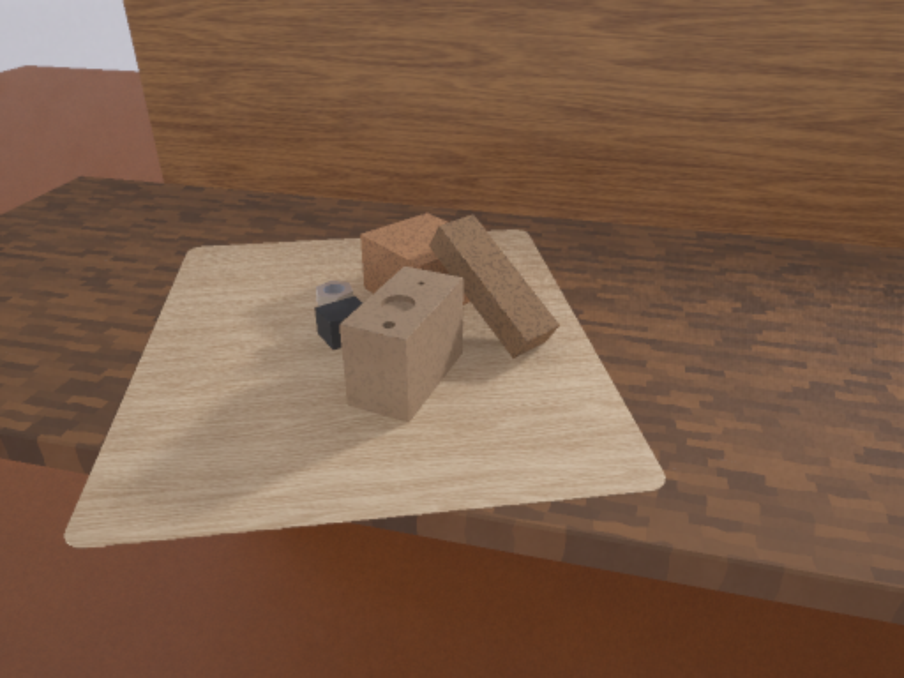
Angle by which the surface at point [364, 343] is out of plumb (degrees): 0
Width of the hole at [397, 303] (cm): 3
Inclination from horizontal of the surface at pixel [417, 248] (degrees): 0
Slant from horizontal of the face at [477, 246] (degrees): 31
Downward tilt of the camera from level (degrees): 32
